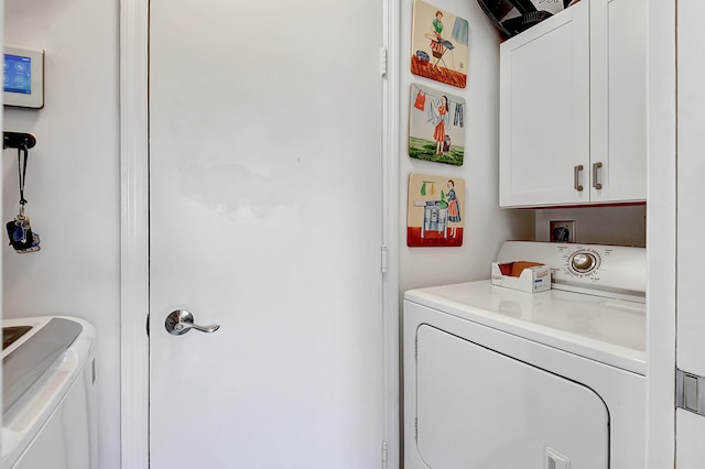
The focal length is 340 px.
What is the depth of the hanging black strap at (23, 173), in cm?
93.0
